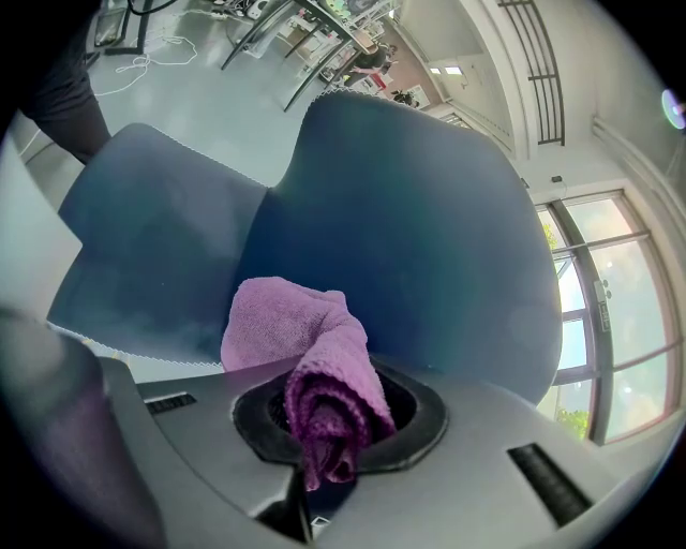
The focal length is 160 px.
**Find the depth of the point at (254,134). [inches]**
27.7

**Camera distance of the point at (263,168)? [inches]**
29.2

